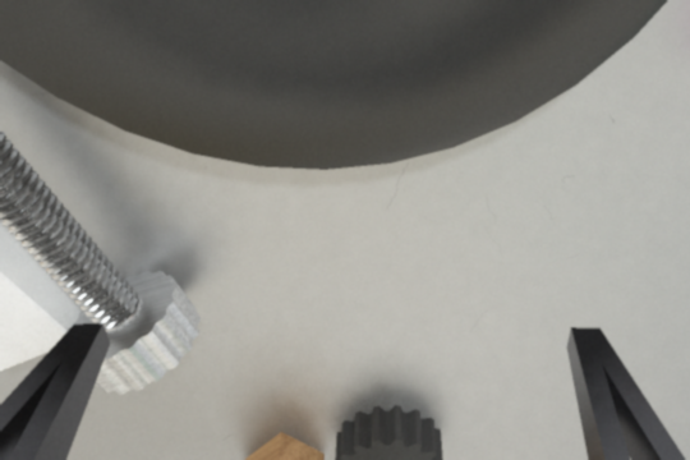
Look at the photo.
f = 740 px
**Where's the bolt relative to the claw, left or right?**
Pretty sure it's left.

**Is the gap between the fingertips and the gear smaller than 0.3 metres? Answer yes or no.**
Yes

**How much approach distance remains between the fingertips and the bolt (meters)?**
The bolt is 0.086 metres ahead.

**What's the remaining forward stroke to the point at [107, 288] (meters)?**
The point at [107, 288]: 0.087 metres.

**how far r the fingers from the point at [23, 316]
Report lengths in meters.**
It measures 0.166 metres.

**Work out how far left or right the point at [162, 180] is from the claw. Report lengths in meters.**
Close to 0.065 metres to the left.

**What side-to-side motion aligns the claw with the point at [107, 288] (meters)?**
That's 0.080 metres to the left.

